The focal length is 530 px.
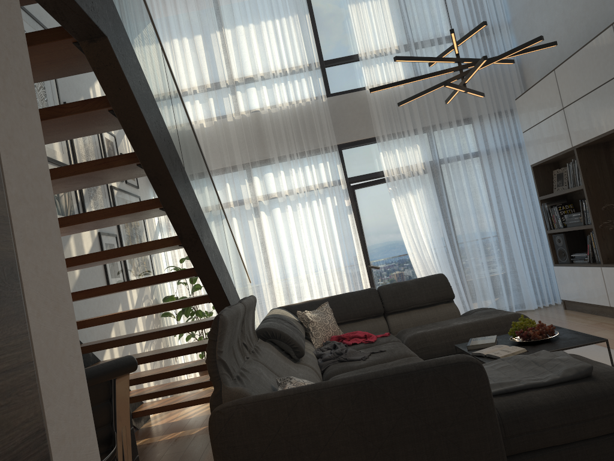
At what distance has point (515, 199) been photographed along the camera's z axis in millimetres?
6473

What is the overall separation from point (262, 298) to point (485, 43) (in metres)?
4.19

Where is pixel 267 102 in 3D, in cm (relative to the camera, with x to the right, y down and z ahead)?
(-50, -161, 669)

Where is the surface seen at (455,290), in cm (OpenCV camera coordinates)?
(176, 72, 632)

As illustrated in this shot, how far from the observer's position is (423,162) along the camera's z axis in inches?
257

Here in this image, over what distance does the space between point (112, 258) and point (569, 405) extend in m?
2.24

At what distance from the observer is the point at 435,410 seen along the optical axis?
1951 mm

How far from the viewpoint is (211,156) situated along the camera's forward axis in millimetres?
6453

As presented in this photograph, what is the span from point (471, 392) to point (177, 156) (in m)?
1.68

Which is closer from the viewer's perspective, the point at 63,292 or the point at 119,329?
the point at 63,292

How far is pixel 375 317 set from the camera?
4.78 metres

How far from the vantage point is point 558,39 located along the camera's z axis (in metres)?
5.66

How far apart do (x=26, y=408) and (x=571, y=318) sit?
229 inches

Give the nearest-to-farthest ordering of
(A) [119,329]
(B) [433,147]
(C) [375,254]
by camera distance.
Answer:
(A) [119,329] → (B) [433,147] → (C) [375,254]

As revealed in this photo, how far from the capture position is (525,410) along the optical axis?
6.82ft

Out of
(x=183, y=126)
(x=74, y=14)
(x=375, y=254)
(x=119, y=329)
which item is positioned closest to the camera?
(x=74, y=14)

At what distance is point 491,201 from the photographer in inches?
255

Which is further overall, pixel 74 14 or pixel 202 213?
pixel 202 213

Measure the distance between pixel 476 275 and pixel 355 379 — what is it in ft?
16.0

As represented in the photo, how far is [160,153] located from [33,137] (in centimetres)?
150

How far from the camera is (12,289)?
0.65m

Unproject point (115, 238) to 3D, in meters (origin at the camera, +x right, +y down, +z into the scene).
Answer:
(-1.78, 0.08, 4.94)

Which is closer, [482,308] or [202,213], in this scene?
[202,213]
